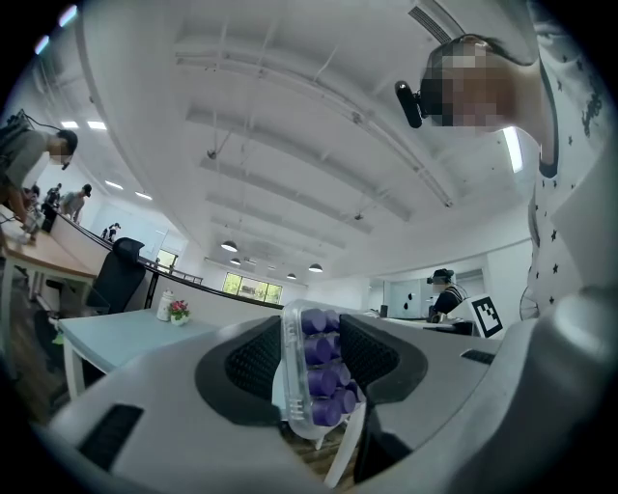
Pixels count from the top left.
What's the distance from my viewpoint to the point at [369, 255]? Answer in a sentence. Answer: From where the picture was taken, the point at [369, 255] is about 4.69 m away.
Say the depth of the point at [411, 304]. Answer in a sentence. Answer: The distance between the camera and the point at [411, 304] comes out to 4.30 m.
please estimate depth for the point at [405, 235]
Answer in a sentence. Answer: As far as I can tell, the point at [405, 235] is 3.68 m from the camera.
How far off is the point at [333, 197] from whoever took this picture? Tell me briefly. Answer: The point at [333, 197] sits 3.66 m from the camera.
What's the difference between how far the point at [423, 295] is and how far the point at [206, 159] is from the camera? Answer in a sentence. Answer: Taking the point at [206, 159] as the reference, the point at [423, 295] is farther away by 1.22 m.
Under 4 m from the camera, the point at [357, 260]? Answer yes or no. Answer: no
